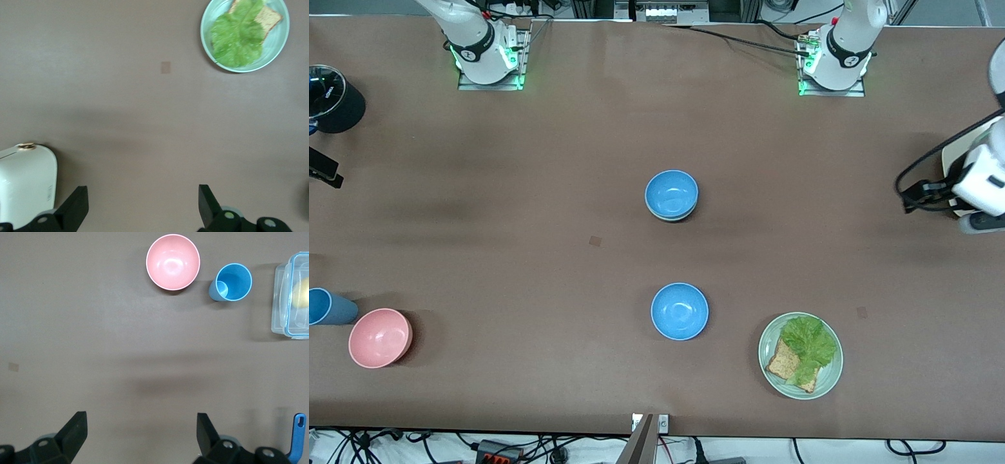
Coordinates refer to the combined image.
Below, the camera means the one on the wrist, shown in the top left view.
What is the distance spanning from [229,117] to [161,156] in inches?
7.98

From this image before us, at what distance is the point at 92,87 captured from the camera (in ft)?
1.60

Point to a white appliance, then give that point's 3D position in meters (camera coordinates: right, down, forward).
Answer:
(24, 183), at (-0.287, 0.142, 0.404)

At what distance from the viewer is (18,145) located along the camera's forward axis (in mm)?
472

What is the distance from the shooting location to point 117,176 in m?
0.52

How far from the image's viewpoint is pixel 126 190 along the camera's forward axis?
0.52 m

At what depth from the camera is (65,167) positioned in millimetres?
525

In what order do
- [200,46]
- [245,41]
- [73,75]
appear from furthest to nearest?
[73,75]
[200,46]
[245,41]

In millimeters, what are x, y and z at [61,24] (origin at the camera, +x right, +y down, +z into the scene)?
(-241, -238, 473)

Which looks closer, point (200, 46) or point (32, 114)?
point (200, 46)

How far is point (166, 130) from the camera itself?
1.613ft

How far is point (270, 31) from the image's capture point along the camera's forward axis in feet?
1.42

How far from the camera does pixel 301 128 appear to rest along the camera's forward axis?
1.536ft

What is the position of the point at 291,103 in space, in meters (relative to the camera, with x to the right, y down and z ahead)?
(0.338, -0.037, 0.462)

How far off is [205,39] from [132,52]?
0.18 m

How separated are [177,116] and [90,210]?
14.50 inches

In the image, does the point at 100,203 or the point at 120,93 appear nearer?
the point at 120,93

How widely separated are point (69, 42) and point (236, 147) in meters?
0.51
